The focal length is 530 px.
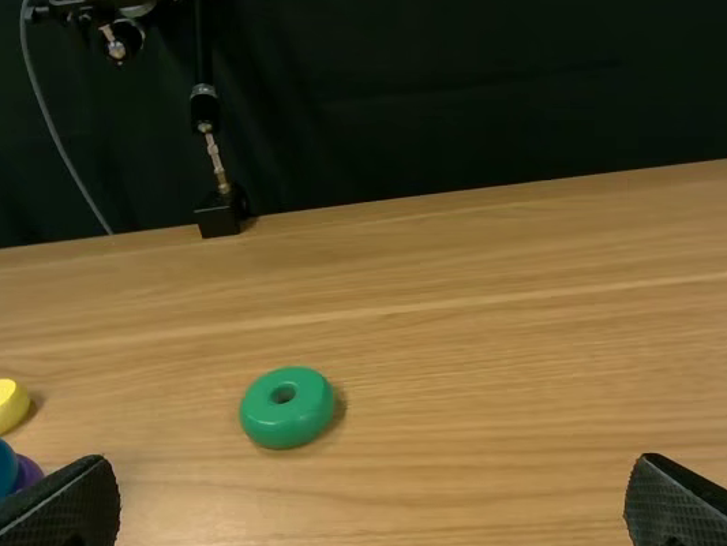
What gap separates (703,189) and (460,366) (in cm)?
35.0

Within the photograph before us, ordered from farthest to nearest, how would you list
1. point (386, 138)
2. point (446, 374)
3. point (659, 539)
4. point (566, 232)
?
point (386, 138)
point (566, 232)
point (446, 374)
point (659, 539)

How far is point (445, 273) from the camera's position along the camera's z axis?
0.45 m

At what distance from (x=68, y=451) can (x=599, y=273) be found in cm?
40.2

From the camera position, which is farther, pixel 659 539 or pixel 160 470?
pixel 160 470

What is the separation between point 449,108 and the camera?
666 mm

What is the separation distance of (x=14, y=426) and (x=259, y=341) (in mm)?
178

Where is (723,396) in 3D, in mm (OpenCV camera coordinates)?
(202, 69, 289)

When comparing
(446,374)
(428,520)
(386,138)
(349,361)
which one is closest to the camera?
(428,520)

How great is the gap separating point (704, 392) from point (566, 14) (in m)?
0.48

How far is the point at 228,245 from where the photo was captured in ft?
1.91

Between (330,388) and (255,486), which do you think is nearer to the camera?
(255,486)

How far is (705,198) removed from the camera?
49.8cm

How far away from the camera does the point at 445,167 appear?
70.2 cm

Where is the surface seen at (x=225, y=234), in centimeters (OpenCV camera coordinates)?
(-15.6, -4.4, 60.4)

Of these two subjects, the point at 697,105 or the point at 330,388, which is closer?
the point at 330,388

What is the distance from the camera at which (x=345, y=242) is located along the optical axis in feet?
1.76

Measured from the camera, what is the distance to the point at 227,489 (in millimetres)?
289

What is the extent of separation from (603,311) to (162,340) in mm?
341

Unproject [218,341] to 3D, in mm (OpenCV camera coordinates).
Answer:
(-114, 55, 418)

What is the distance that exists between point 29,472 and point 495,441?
0.25 meters

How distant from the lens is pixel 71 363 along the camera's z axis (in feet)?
1.39

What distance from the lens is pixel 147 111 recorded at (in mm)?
689
